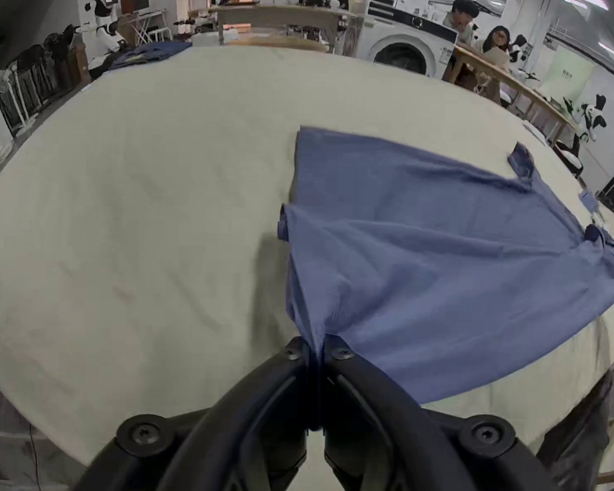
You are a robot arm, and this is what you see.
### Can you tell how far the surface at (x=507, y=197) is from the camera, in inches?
11.6 in.

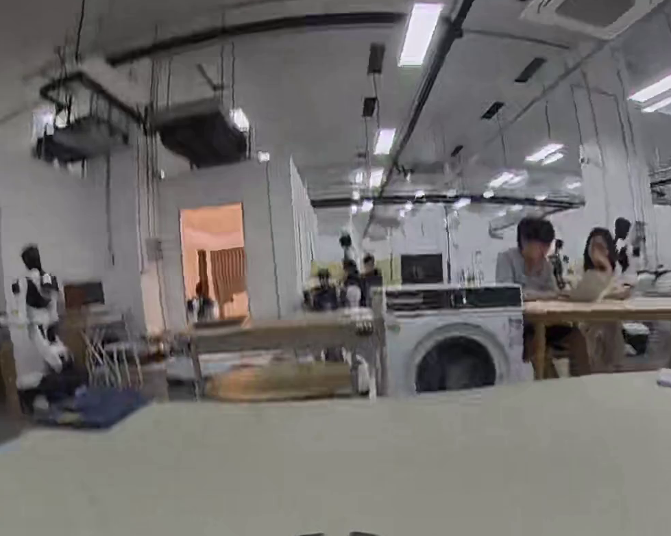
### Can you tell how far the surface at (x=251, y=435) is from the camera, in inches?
29.8 in.

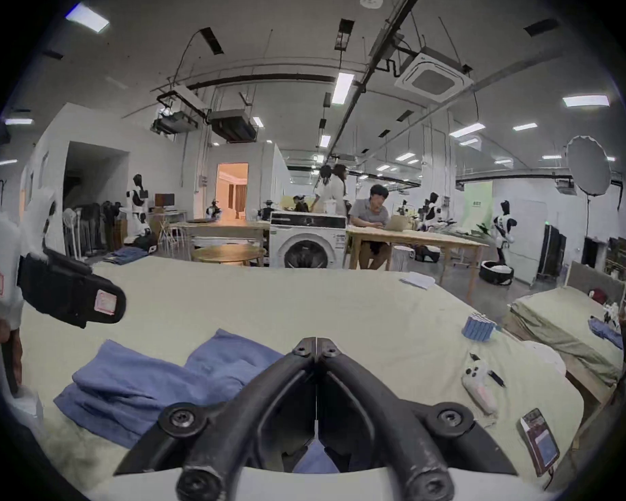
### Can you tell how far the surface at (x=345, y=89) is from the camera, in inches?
116.2 in.

